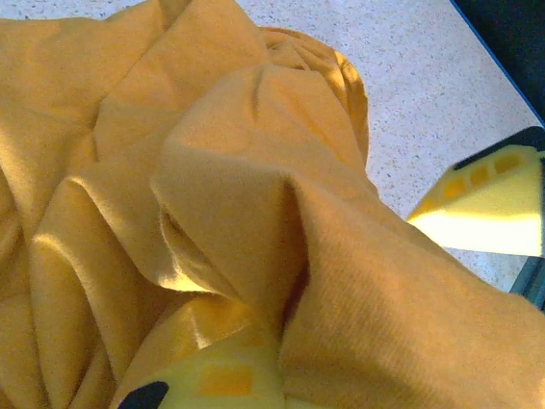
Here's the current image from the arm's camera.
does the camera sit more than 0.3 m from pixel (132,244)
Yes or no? No.
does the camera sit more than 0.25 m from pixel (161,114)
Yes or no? No.
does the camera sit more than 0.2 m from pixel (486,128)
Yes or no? Yes.
